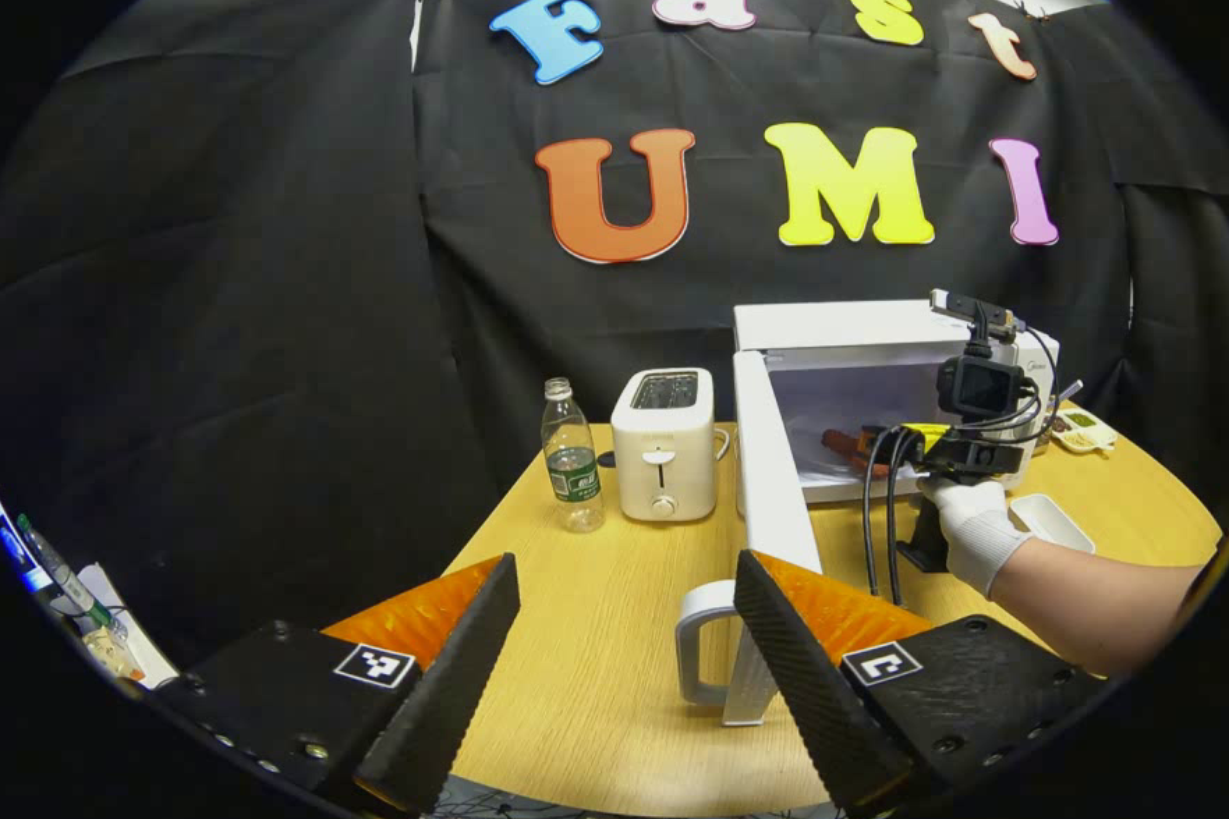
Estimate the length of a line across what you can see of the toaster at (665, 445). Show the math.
True size ≈ 11.7 cm
Edge pixels: (614, 448), (716, 443)
Apparent size = √((716 − 614)² + (448 − 443)²) = 102 px
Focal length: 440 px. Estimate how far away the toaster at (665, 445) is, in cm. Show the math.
Depth = focal length × true size ÷ apparent size = 440 × 11.7 ÷ 102 = 50.5 cm
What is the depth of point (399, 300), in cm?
72.9
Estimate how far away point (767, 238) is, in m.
0.802
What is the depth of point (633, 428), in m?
0.495
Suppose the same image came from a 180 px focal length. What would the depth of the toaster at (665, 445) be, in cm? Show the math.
Depth = focal length × true size ÷ apparent size = 180 × 11.7 ÷ 102 = 20.6 cm
